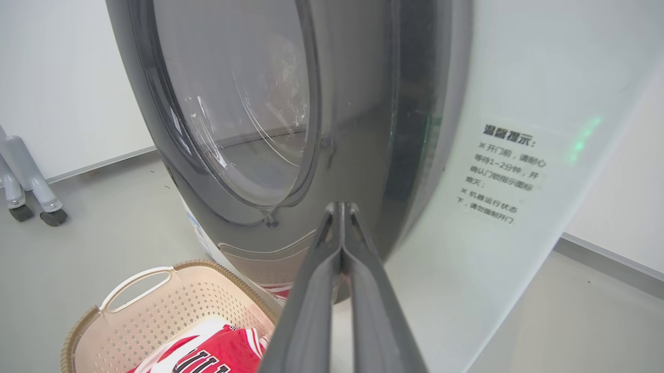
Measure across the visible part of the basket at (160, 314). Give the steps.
True size ≈ 24.5 cm
Opposite edges: (65, 340), (253, 290)
Apparent size = √((253 − 65)² + (340 − 290)²) = 195 px
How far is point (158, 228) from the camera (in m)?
0.689
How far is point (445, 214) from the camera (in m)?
0.122
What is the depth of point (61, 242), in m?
0.641
